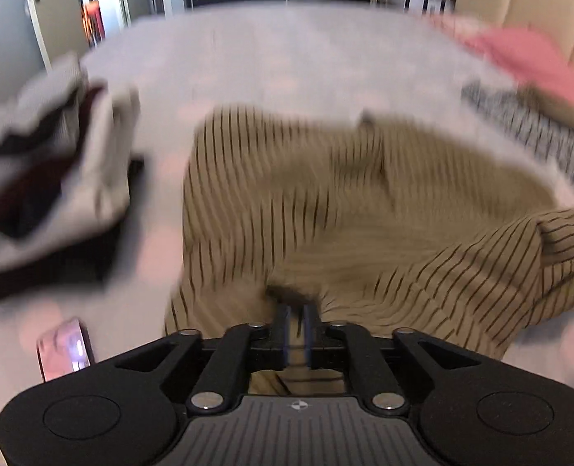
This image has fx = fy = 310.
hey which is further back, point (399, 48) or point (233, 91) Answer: point (399, 48)
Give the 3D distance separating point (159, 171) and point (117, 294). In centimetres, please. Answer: 18.4
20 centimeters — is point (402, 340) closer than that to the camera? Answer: yep
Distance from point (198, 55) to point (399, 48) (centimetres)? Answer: 58.9
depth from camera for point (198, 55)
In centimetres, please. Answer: 69.6
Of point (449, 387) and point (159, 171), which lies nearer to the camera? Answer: point (449, 387)
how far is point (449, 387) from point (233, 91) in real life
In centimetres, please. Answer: 58.7
